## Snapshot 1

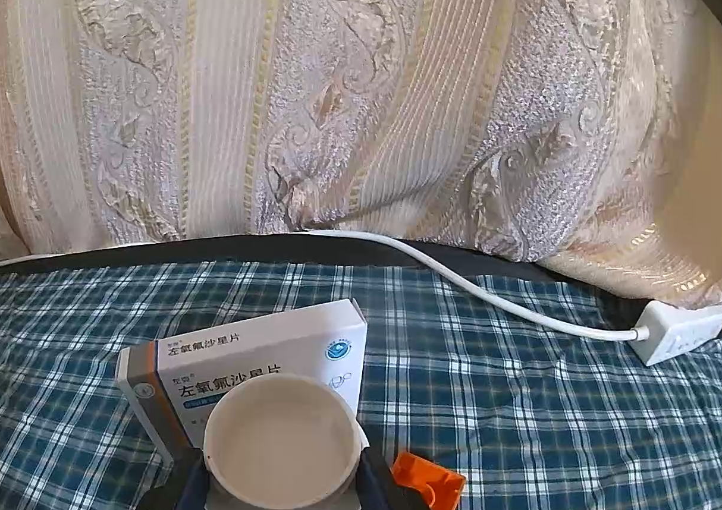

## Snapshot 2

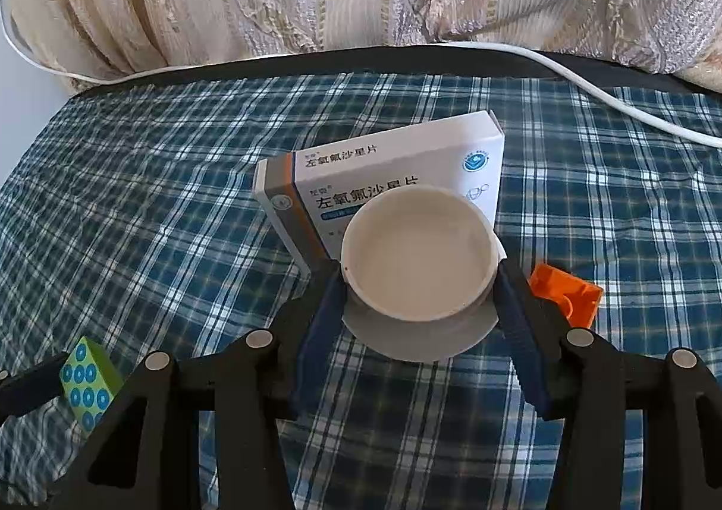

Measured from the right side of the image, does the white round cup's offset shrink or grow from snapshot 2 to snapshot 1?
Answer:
grow
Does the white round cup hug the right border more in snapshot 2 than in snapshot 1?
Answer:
yes
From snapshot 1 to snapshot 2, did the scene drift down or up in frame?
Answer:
up
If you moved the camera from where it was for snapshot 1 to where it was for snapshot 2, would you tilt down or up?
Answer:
down
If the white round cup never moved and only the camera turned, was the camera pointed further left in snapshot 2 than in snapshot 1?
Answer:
yes
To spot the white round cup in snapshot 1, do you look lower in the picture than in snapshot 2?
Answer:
yes
